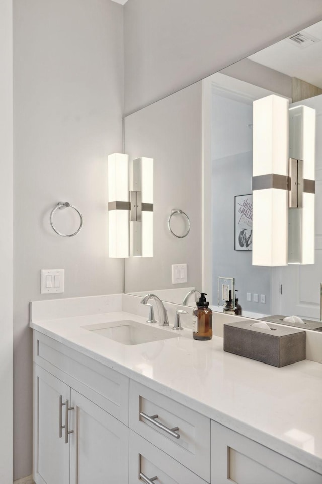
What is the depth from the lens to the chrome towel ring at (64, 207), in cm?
199.9
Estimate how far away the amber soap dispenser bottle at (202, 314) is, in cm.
151.7
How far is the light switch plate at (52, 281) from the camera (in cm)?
197.8
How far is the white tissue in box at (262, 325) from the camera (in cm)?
130.8
